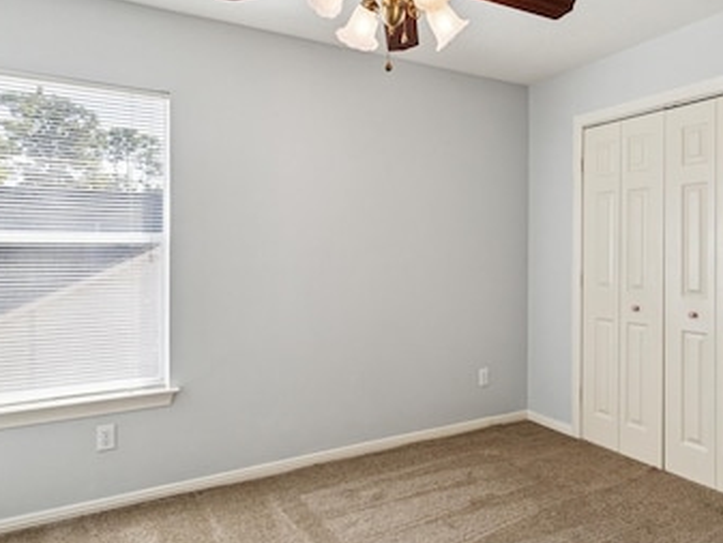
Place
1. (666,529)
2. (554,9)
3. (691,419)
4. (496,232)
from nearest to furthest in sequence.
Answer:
(554,9), (666,529), (691,419), (496,232)

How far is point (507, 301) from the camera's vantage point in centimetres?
416

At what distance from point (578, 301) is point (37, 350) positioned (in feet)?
10.1

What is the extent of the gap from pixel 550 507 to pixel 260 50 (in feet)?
9.47

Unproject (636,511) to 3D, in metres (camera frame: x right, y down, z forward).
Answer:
(1.36, 1.18, 2.70)

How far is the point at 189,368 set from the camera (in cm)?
325

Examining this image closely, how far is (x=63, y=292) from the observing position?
3011 mm

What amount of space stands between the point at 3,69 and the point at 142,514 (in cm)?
216

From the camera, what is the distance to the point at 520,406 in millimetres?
4248

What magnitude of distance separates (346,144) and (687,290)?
7.12ft

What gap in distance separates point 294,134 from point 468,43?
3.81ft

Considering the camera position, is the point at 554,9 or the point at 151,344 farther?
the point at 151,344

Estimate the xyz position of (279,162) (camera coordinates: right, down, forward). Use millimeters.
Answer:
(-435, -633, 3405)

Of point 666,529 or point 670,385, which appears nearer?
point 666,529

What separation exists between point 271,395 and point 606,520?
1.90m

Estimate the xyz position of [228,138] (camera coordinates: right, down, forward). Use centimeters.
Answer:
(-69, -73, 328)

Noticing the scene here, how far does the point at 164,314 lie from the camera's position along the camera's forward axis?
3.21 m

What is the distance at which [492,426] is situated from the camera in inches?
161

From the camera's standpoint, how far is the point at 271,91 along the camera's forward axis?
11.0 ft

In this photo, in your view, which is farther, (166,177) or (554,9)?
(166,177)

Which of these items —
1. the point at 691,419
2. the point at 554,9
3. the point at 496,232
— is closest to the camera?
the point at 554,9

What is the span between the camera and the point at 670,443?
3.12 metres

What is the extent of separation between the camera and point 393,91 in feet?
12.1
